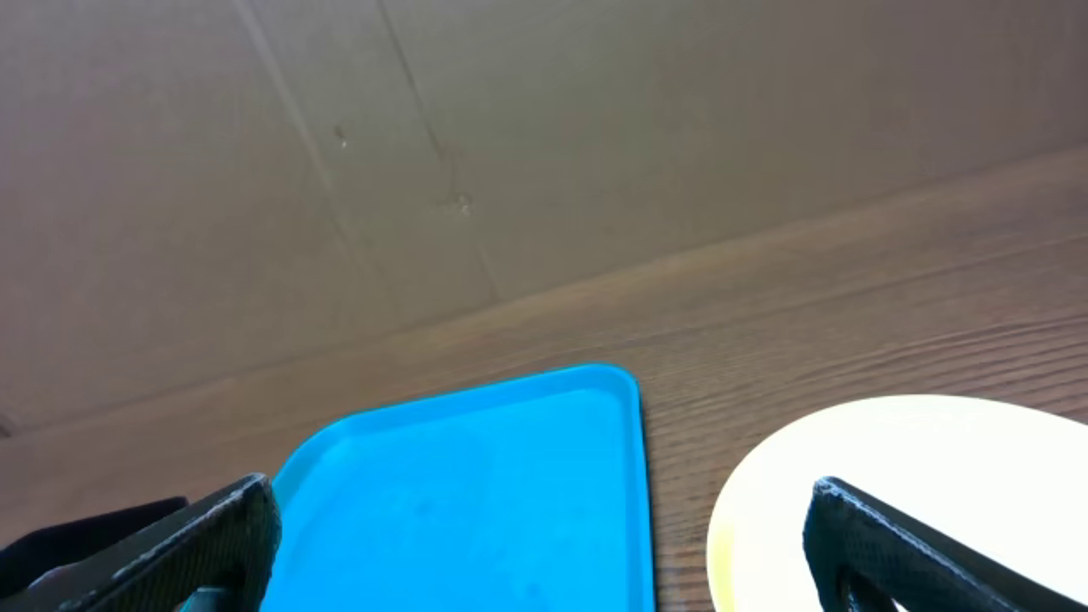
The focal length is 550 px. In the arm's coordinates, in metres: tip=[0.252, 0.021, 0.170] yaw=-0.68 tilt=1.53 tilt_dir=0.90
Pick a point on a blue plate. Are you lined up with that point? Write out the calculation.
Blue plate: at (463, 498)
Spot straight below the gripper: below the picture
Gap right in the picture ≈ -0.117 m
Gap up in the picture ≈ 0.200 m
Picture right, in the arm's axes = (cos(yaw), sin(yaw)) = (cos(-0.68), sin(-0.68)) = (0.778, -0.629)
Picture up, in the arm's axes = (-sin(yaw), cos(yaw)) = (0.629, 0.778)
Move = gap right × picture right + gap up × picture up = -0.117 × (0.778, -0.629) + 0.200 × (0.629, 0.778) = (0.035, 0.229) m
Target = tip + move = (0.252, 0.021) + (0.035, 0.229) = (0.287, 0.250) m
Distance to move = √(0.035² + 0.229²) = 0.232 m
Lined up (within 0.02 m)? 0.232 ≥ 0.02, so no
